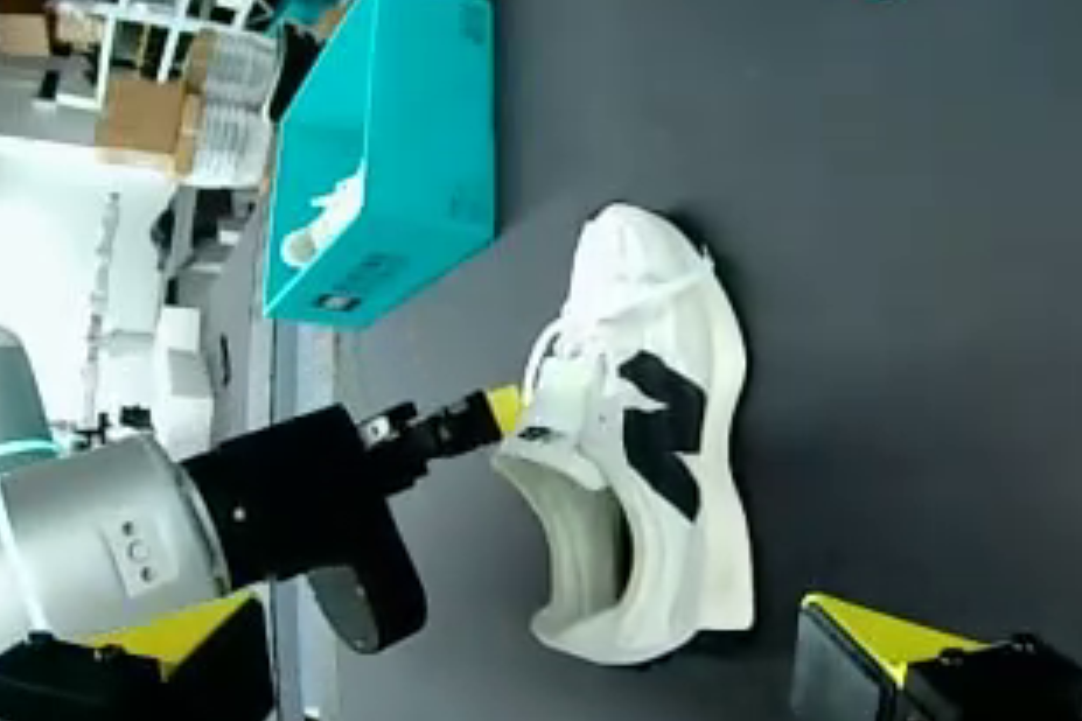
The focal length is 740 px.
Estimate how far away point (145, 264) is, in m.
4.37
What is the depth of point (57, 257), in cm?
408.4
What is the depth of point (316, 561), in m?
0.30
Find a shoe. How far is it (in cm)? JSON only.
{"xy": [614, 456], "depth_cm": 39.5}
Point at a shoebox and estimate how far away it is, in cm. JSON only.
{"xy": [397, 99], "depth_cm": 66.6}
